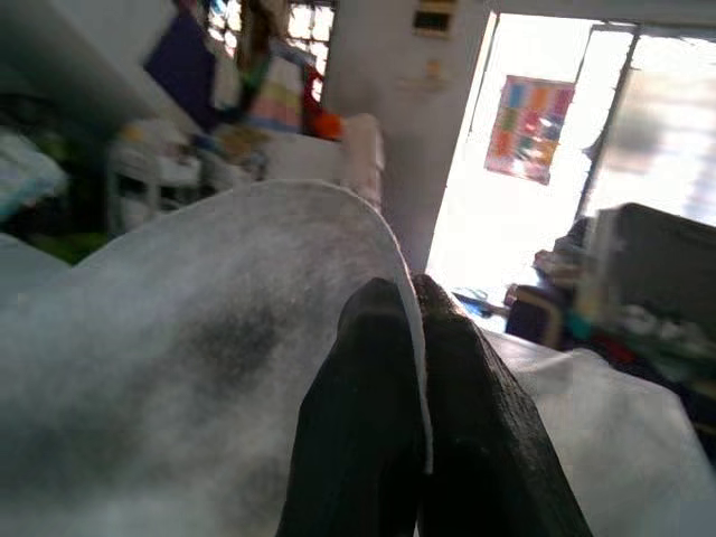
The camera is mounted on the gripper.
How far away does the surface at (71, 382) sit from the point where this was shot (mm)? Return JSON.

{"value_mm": 139}

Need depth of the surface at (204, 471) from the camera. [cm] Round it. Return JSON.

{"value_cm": 13}

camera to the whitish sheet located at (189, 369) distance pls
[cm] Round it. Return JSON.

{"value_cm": 13}

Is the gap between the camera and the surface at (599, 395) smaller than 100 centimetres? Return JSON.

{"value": true}

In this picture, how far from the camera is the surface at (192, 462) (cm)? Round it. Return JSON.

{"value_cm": 13}

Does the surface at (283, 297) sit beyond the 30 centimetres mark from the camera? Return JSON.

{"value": false}

